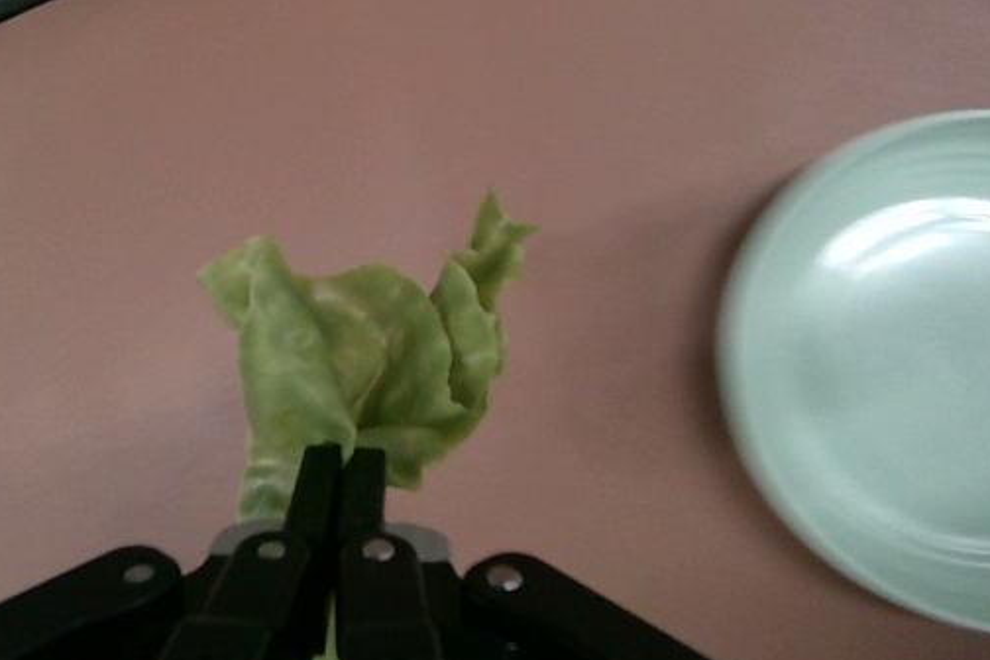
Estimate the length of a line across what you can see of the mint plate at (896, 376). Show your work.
True size ≈ 17.4 cm
Edge pixels: (864, 136), (864, 588)
Apparent size = 588 - 136 = 452 px
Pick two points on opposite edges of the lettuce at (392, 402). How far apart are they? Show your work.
True size ≈ 4.9 cm
Edge pixels: (365, 266), (409, 487)
Apparent size = √((409 - 365)² + (487 - 266)²) = 225 px
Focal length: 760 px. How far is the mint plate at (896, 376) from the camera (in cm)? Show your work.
Distance = focal length · true size / apparent size = 760 · 17.4 / 452 = 29.3 cm
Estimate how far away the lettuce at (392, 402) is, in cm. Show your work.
Distance = focal length · true size / apparent size = 760 · 4.9 / 225 = 16.6 cm
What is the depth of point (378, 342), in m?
0.17
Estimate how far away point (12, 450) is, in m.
0.39
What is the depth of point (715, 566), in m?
0.31
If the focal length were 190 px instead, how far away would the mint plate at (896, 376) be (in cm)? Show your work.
Distance = focal length · true size / apparent size = 190 · 17.4 / 452 = 7.3 cm
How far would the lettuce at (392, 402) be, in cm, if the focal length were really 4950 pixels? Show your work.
Distance = focal length · true size / apparent size = 4950 · 4.9 / 225 = 107.8 cm
